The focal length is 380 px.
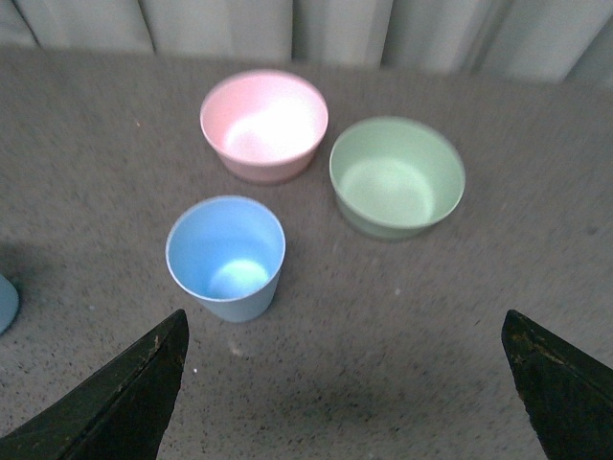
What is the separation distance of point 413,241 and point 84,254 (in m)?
0.291

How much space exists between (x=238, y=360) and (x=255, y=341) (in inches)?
0.75

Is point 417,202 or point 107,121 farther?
point 107,121

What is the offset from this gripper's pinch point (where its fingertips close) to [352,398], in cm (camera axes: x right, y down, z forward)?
(2.6, 9.9, 18.2)

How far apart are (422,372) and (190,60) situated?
0.426 meters

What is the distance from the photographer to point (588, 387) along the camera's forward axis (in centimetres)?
7.2

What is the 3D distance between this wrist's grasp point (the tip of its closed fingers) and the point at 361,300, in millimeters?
224

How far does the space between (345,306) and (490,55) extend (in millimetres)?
420

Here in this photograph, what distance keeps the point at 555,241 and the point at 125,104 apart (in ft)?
1.523

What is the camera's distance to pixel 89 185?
1.199ft

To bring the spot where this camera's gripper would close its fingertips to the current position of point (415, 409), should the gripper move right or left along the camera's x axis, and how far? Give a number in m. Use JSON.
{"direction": "right", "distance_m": 0.072}

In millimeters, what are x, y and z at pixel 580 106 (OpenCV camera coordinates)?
(326, -152, 450)

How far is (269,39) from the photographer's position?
0.448 metres

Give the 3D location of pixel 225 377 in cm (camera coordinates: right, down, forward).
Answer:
(-6.1, 10.7, 28.5)

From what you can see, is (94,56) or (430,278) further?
(94,56)

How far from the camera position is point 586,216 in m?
0.371

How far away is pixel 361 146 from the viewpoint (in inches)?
14.49

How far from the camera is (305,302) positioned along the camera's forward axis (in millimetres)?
316

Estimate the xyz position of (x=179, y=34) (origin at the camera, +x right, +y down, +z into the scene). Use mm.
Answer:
(-152, -240, 452)

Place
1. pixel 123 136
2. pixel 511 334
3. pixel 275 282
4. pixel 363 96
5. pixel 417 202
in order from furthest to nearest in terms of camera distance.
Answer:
pixel 363 96 → pixel 123 136 → pixel 417 202 → pixel 275 282 → pixel 511 334

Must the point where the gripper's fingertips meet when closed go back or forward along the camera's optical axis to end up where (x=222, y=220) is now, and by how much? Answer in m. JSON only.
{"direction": "forward", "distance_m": 0.179}

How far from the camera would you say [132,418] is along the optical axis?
0.241 ft

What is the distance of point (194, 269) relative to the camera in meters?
0.285

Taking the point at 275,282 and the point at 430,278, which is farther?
the point at 430,278

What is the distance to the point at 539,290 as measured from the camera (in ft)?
1.083

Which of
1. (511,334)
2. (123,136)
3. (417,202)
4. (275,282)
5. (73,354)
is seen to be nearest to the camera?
(511,334)

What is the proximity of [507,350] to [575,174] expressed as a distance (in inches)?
15.29
